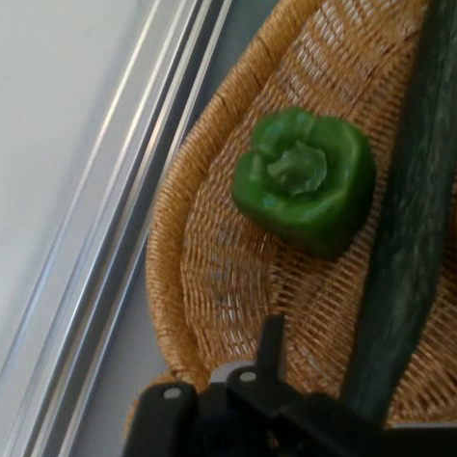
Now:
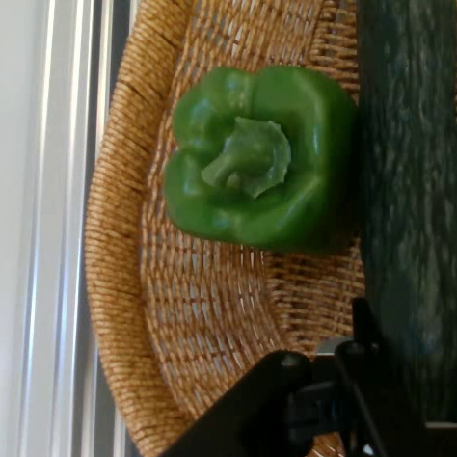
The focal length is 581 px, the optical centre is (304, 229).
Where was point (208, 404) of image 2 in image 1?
[207, 335]
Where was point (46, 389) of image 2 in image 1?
[47, 314]
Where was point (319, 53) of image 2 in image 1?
[353, 121]
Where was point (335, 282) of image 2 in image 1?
[319, 279]
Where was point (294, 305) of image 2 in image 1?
[285, 288]
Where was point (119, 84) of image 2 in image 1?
[216, 96]
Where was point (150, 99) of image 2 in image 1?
[232, 114]
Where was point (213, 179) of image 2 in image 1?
[274, 172]
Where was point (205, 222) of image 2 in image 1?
[258, 199]
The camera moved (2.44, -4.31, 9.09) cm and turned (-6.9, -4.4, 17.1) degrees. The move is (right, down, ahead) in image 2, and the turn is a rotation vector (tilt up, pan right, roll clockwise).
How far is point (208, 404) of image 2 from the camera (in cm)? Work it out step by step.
Match in image 1: (207, 335)
Lens distortion: small
Without the rotation = (207, 335) rotated by (6.9, 4.4, -17.1) degrees = (277, 281)
Disparity in y = 281 - 404 = -123 px
Pixels from centre = 281 - 229 = 52 px
Depth = (focal length * move down - pixels from centre * move ahead) / disparity = (581 * (-4.31) - 52 * 9.09) / (-123) = (-2504.11 - 472.68) / (-123) = -2976.79 / (-123) = 24.2 cm
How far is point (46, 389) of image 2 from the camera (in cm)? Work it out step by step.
Match in image 1: (47, 314)
Lens distortion: small
Without the rotation = (47, 314) rotated by (6.9, 4.4, -17.1) degrees = (126, 305)
Disparity in y = 305 - 389 = -84 px
Pixels from centre = 305 - 229 = 76 px
Depth = (focal length * move down - pixels from centre * move ahead) / disparity = (581 * (-4.31) - 76 * 9.09) / (-84) = (-2504.11 - 690.84) / (-84) = -3194.95 / (-84) = 38.0 cm
